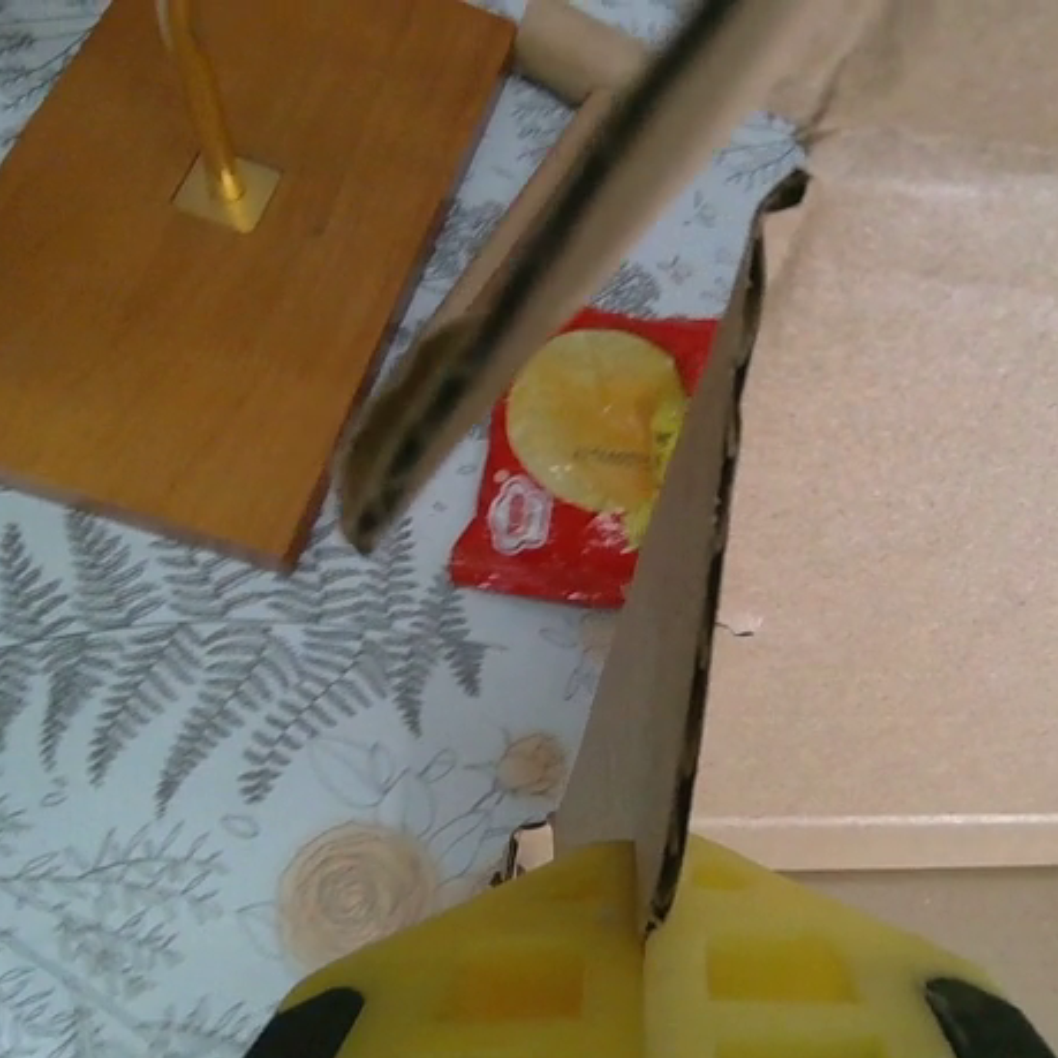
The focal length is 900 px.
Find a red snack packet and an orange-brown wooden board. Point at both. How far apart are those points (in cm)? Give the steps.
Red snack packet: pixel (575, 464), depth ≈ 26.7 cm
Orange-brown wooden board: pixel (183, 277), depth ≈ 26.0 cm
Gap across the image ≈ 12.6 cm
Depth gap = 26.7 - 26.0 = 0.7 cm
Total distance = √(gap across the image² + depth gap²) = √(12.6² + 0.7²) = 12.6 cm
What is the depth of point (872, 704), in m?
0.17
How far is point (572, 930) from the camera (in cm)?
7.2
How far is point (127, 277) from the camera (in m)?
0.26
